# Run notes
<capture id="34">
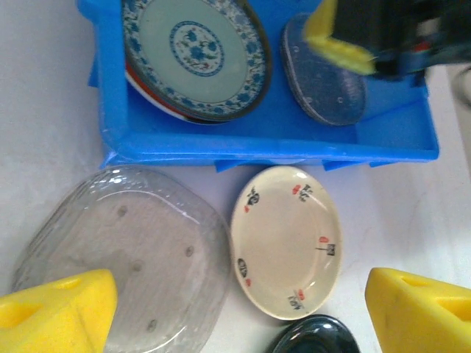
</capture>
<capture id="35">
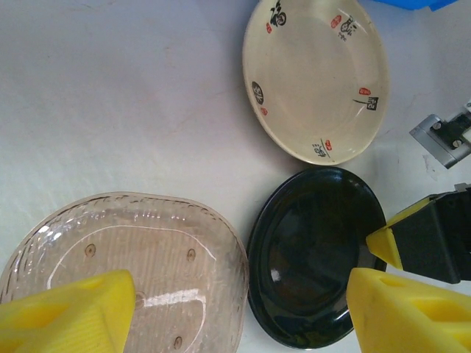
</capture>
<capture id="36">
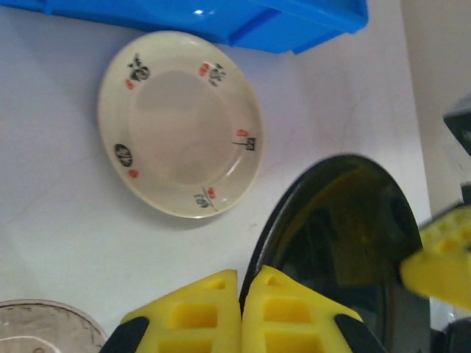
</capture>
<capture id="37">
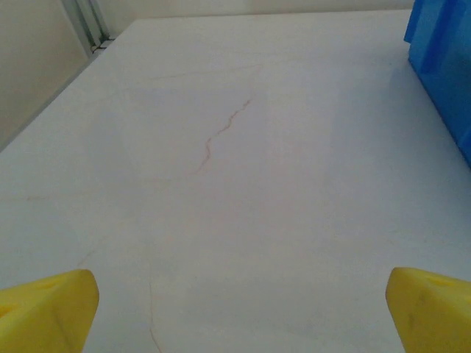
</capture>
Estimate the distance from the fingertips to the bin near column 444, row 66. The distance from the fingertips to the bin near column 444, row 66 is 8.9 in.
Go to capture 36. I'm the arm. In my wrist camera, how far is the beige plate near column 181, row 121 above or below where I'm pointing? The vertical component of the beige plate near column 181, row 121's offset from the gripper axis, in the wrist image, is 0.3 in up.
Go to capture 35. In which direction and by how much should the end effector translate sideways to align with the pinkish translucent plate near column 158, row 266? Relative to the jaws, the side-to-side position of the pinkish translucent plate near column 158, row 266 is 2.1 in to the left.
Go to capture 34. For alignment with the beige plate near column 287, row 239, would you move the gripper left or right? For alignment with the beige plate near column 287, row 239, the direction of travel is right.
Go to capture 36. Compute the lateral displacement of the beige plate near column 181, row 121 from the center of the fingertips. To line the gripper up with the beige plate near column 181, row 121, it needs to move 1.9 in to the left.
